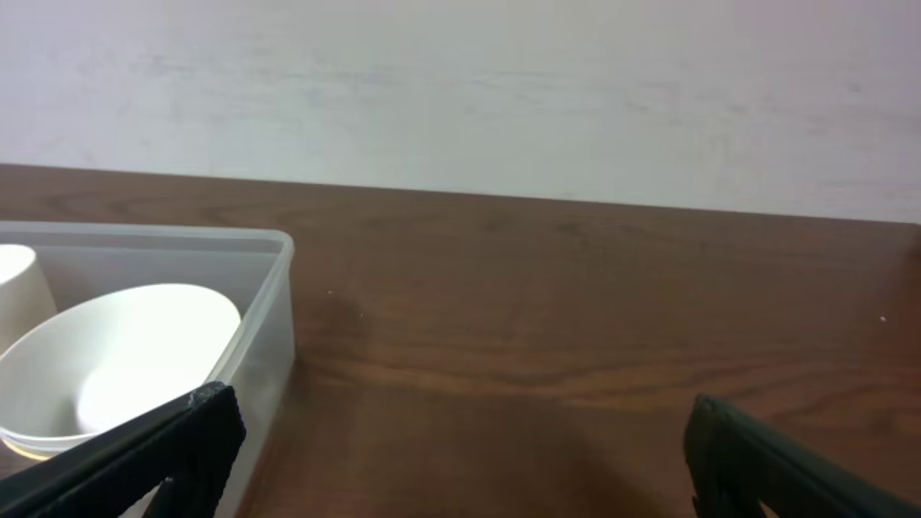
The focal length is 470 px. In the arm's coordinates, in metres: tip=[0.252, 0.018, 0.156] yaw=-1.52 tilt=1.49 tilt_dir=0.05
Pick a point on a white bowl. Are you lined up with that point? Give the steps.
White bowl: pixel (123, 353)
Where the gripper would land, going straight down: below the picture
Error right in the picture ≈ -0.201 m
Error up in the picture ≈ 0.145 m
Picture right, in the arm's axes = (cos(yaw), sin(yaw)) = (cos(-1.52), sin(-1.52)) = (0.051, -0.999)
Picture up, in the arm's axes = (-sin(yaw), cos(yaw)) = (0.999, 0.051)
Move = error right × picture right + error up × picture up = -0.201 × (0.051, -0.999) + 0.145 × (0.999, 0.051) = (0.135, 0.208) m
New position = tip + move = (0.252, 0.018) + (0.135, 0.208) = (0.387, 0.226) m
Length of the move = √(0.135² + 0.208²) = 0.248 m
Lined up (within 0.02 m)? 0.248 ≥ 0.02, so no
